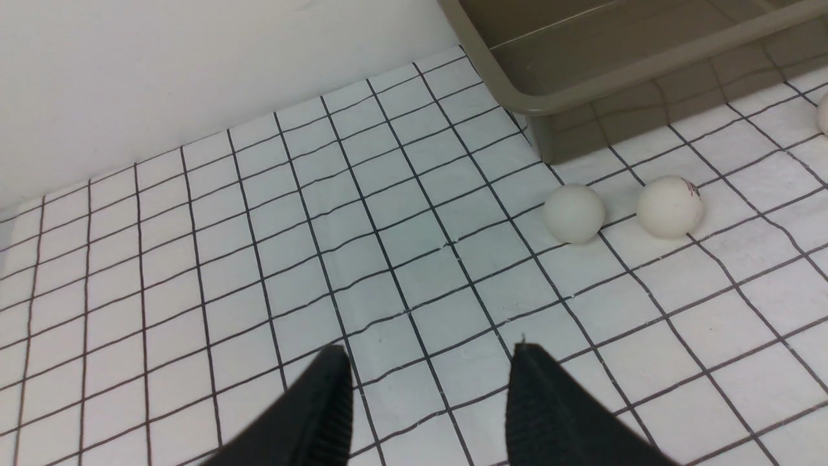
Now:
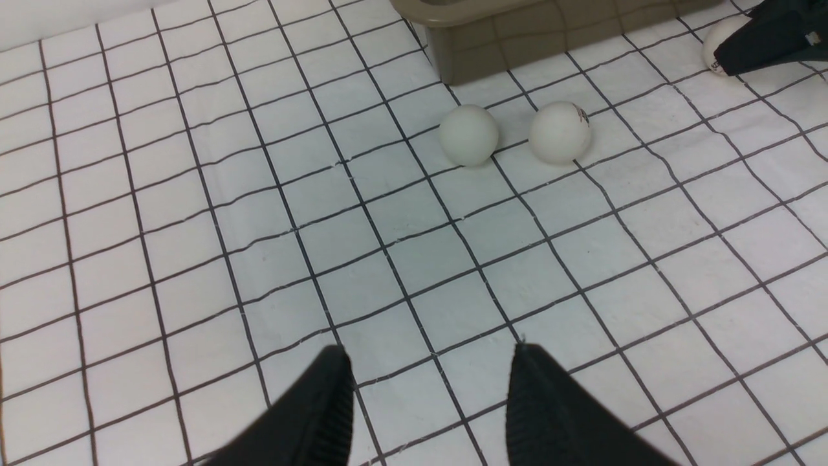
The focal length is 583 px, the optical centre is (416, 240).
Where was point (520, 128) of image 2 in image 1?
[626, 203]
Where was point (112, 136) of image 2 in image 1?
[244, 229]
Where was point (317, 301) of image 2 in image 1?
[432, 382]
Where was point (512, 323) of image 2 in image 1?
[634, 407]
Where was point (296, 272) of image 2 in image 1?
[411, 353]
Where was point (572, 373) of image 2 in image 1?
[703, 460]
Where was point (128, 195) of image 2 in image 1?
[258, 283]
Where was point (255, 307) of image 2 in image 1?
[374, 388]
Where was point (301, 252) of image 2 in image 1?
[414, 333]
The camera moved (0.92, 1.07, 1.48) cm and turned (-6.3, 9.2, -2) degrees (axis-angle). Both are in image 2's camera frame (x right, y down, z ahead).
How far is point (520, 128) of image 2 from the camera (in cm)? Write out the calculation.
In image 1: (626, 203)
Lens distortion: small
Corrected for the turn = (626, 203) rotated by (6.3, -9.2, 2) degrees = (529, 146)
Parallax in y = 146 - 128 = 18 px
Pixels from centre = 146 - 240 = -94 px
Depth = (focal length * move down - pixels from centre * move ahead) / parallax = (583 * 1.07 - (-94) * 1.48) / 18 = (623.81 - (-139.12)) / 18 = 762.93 / 18 = 42.4 cm
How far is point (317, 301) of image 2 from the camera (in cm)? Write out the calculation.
In image 1: (432, 382)
Lens distortion: small
Corrected for the turn = (432, 382) rotated by (6.3, -9.2, 2) degrees = (335, 315)
Parallax in x = 335 - 317 = 18 px
Pixels from centre = 335 - 416 = -81 px
Depth = (focal length * move right - pixels from centre * move ahead) / parallax = (583 * 0.92 - (-81) * 1.48) / 18 = (536.36 - (-119.88)) / 18 = 656.24 / 18 = 36.5 cm
